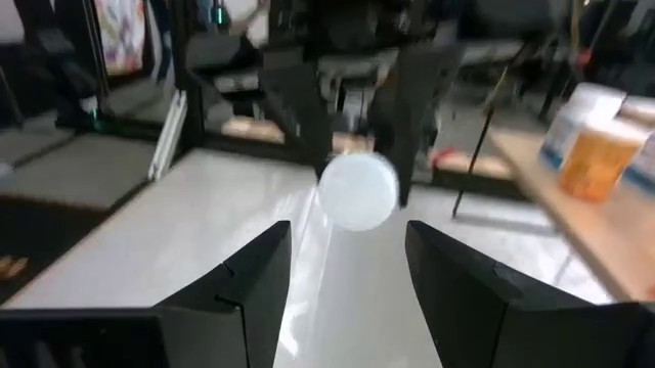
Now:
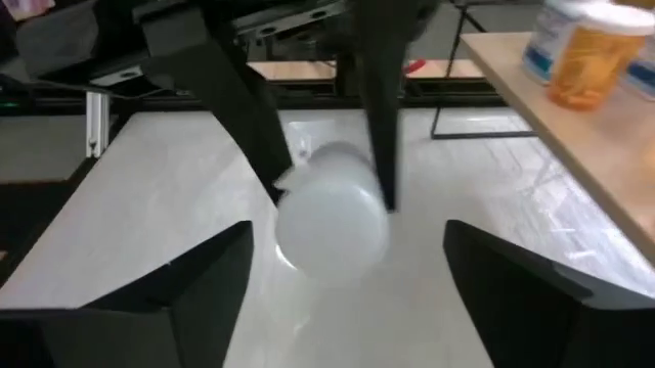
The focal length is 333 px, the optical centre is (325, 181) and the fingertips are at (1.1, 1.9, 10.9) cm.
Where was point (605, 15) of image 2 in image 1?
[603, 128]
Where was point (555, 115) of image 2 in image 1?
[564, 201]
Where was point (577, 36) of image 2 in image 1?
[581, 140]
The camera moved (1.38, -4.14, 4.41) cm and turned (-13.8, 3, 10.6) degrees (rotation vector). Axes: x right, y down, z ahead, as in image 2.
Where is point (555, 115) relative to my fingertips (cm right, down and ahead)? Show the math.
Match in image 1: (564, 201)
Lens distortion: small
With the camera's turn undone = (564, 201) rotated by (13.8, -3, -10.6) degrees = (537, 78)
Parallax in y = 78 - 115 = -37 px
Pixels from centre = 78 - 181 = -103 px
Depth = (focal length * move down - pixels from centre * move ahead) / parallax = (333 * (-4.14) - (-103) * 4.41) / (-37) = (-1378.62 - (-454.23)) / (-37) = -924.39 / (-37) = 25.0 cm
Right of the camera ≈ 17.5 cm
Down from the camera ≈ -5.1 cm
From the fingertips = (right, down, depth) - fingertips = (17.5, -5.1, 25.0) - (1.1, 1.9, 10.9) = (16.4, -7.0, 14.1) cm
Would the fingertips close on that exact spot? no
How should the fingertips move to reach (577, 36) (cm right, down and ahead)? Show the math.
Match in image 1: (581, 140)
Lens distortion: small
With the camera's turn undone = (581, 140) rotated by (13.8, -3, -10.6) degrees = (553, 10)
Parallax in y = 10 - 36 = -26 px
Pixels from centre = 10 - 181 = -171 px
Depth = (focal length * move down - pixels from centre * move ahead) / parallax = (333 * (-4.14) - (-171) * 4.41) / (-26) = (-1378.62 - (-754.11)) / (-26) = -624.51 / (-26) = 24.0 cm
Right of the camera ≈ 18.5 cm
Down from the camera ≈ -10.7 cm
From the fingertips = (right, down, depth) - fingertips = (18.5, -10.7, 24.0) - (1.1, 1.9, 10.9) = (17.4, -12.6, 13.1) cm
Would the fingertips close on that exact spot? no
